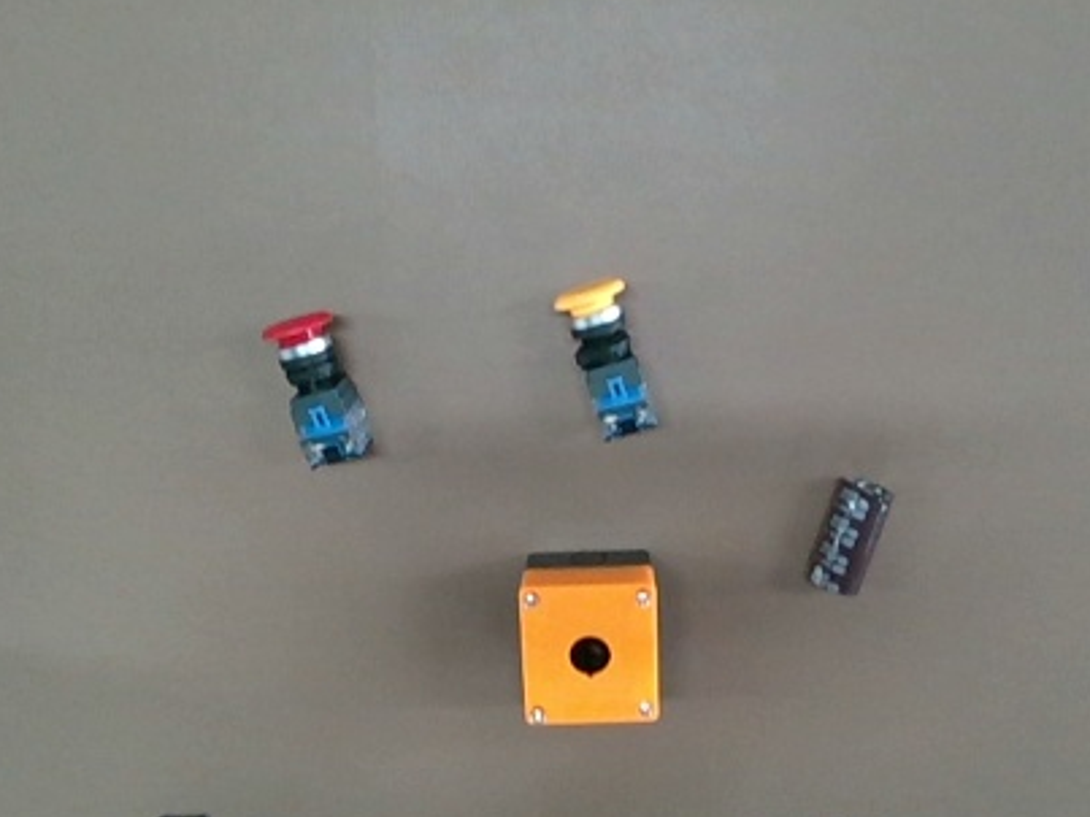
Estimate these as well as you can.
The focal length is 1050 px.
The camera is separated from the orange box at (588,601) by 0.55 m.
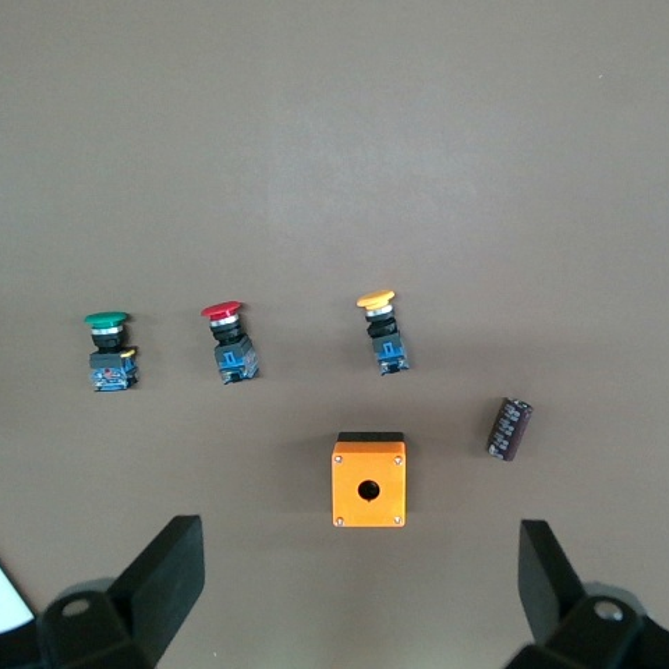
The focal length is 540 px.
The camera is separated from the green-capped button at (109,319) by 0.54 m.
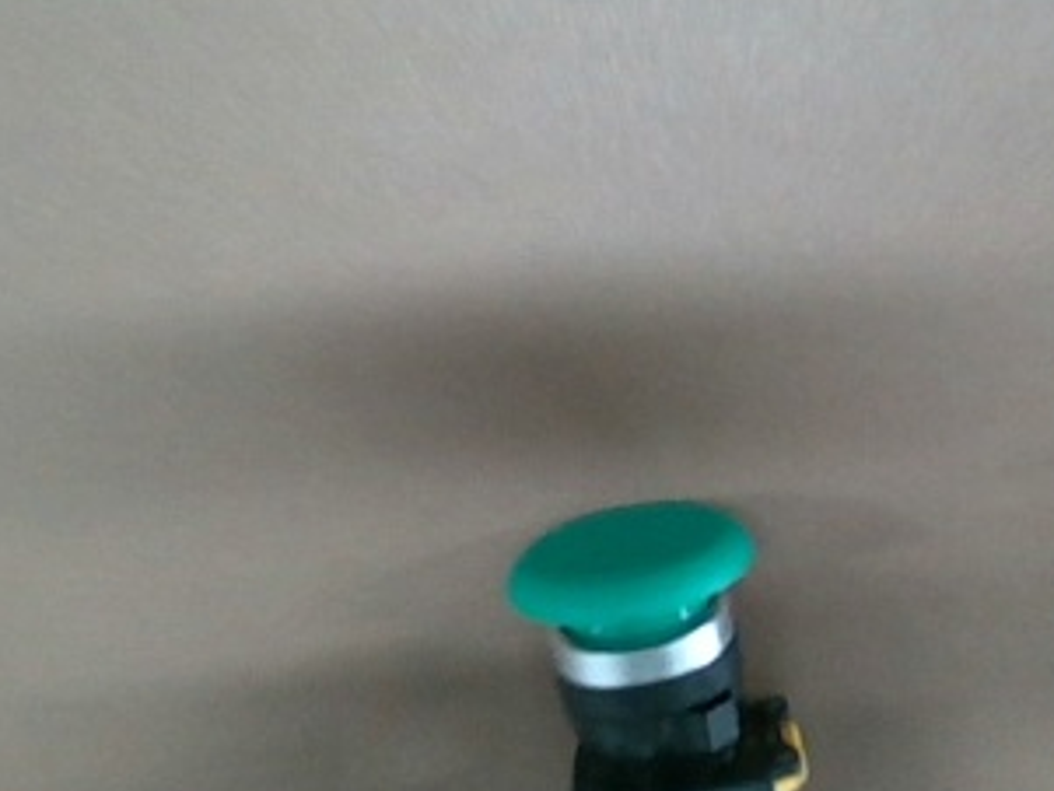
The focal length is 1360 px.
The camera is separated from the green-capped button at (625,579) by 0.21 m.
